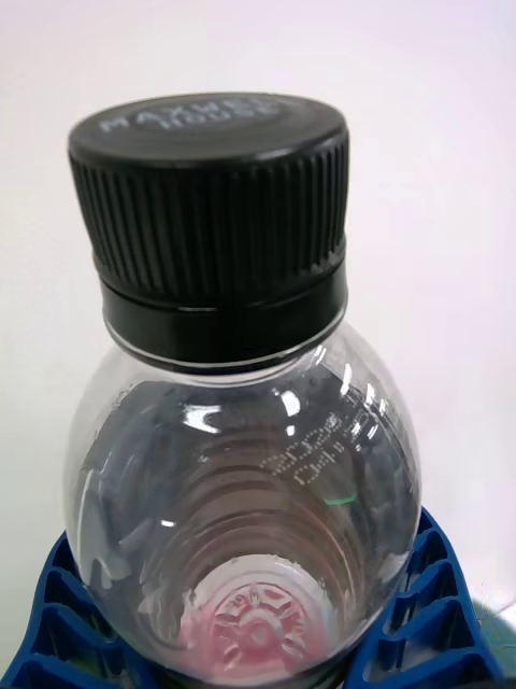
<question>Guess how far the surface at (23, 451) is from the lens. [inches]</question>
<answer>around 11.6 inches</answer>
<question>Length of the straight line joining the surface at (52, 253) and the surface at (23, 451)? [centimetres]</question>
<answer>around 14.0 centimetres</answer>
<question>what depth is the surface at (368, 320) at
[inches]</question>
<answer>around 17.2 inches</answer>
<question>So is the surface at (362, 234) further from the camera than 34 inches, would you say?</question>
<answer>no</answer>
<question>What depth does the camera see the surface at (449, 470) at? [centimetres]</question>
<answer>around 56.9 centimetres</answer>
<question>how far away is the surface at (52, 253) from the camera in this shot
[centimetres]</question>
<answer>around 28.8 centimetres</answer>
